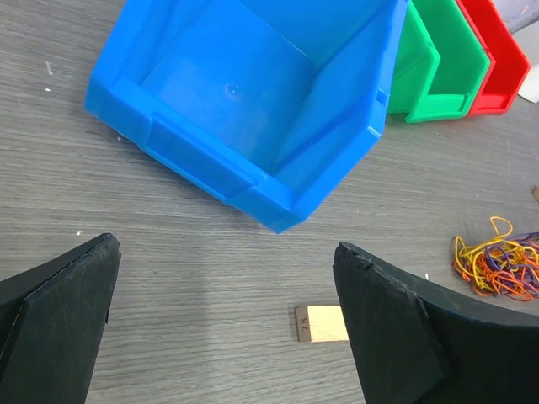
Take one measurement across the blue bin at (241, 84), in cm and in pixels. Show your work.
Real size ≈ 17.2 cm
Opposite edges: (96, 116), (385, 116)
Size in the image = 385 − 96 = 289 px
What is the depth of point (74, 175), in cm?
23.0
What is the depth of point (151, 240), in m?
0.238
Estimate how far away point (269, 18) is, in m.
0.367
